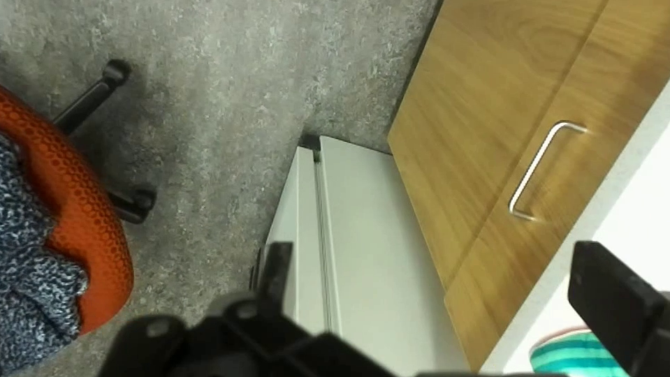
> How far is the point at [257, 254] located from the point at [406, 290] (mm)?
Looks like 768 mm.
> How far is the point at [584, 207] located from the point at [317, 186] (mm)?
Looks like 647 mm.
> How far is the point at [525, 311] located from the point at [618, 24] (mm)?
Looks like 283 mm.
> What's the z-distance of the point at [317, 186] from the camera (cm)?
That's 105.0 cm.
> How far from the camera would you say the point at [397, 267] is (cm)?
It's about 83.4 cm away.
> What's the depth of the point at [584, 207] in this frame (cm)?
45.6 cm or so.
